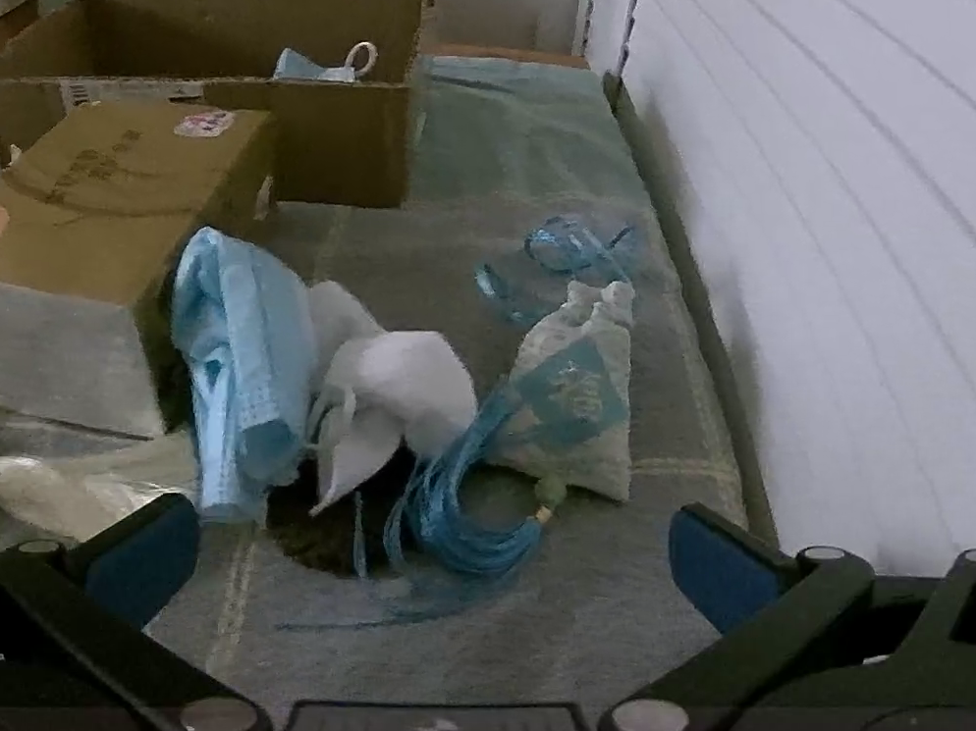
Q: If I poke the blue cloth located at <241, 312> on its right side, will it slide toward the centre of the photo?
A: No
Q: Which side of centre, right or left, is the only one the box located at <126, 41> is absent from?
A: Right
